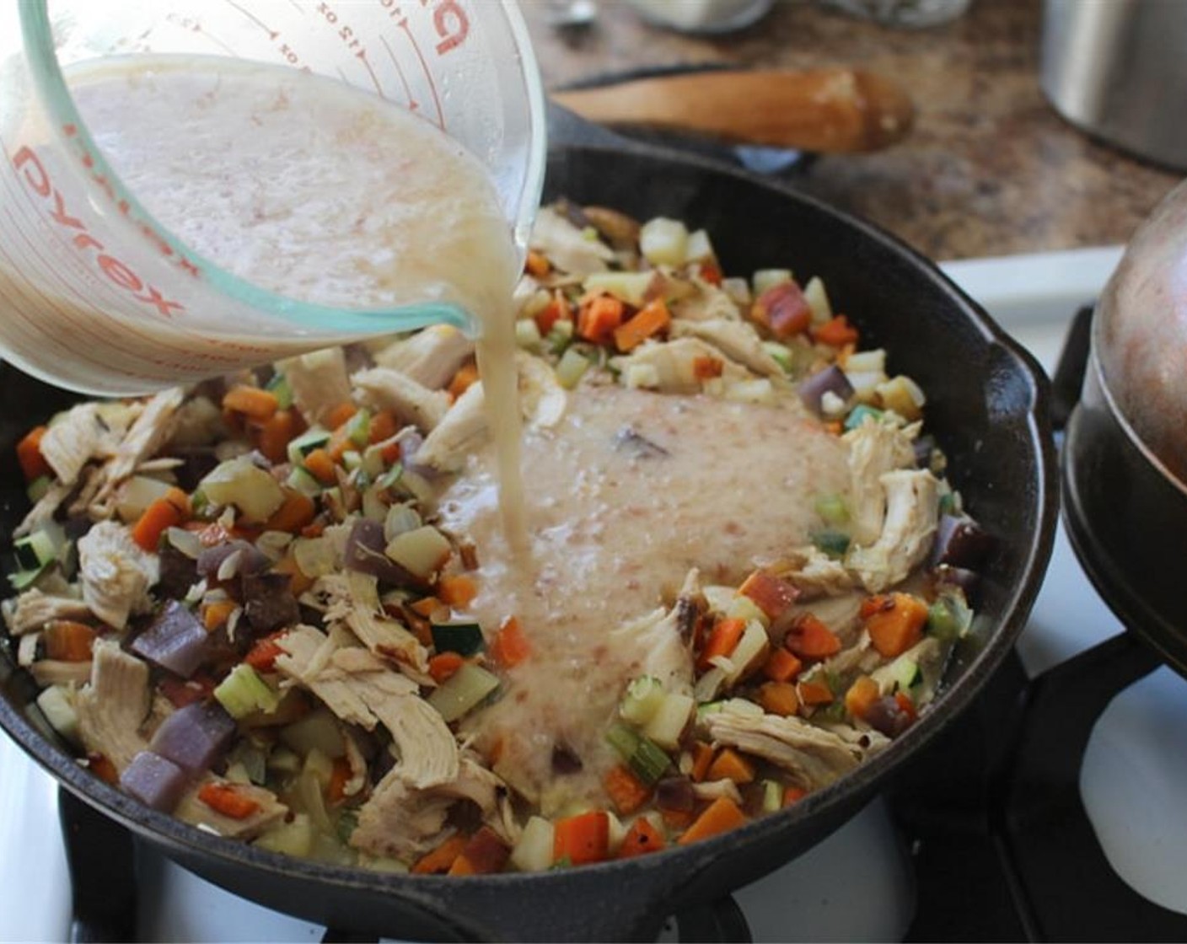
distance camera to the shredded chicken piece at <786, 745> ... 57.9 cm
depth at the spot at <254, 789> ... 57.7 cm
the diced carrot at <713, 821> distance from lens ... 57.1 cm
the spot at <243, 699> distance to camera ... 58.4 cm
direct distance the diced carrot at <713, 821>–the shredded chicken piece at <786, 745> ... 2.8 cm
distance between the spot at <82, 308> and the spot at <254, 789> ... 13.6 cm
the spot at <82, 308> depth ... 52.7 cm
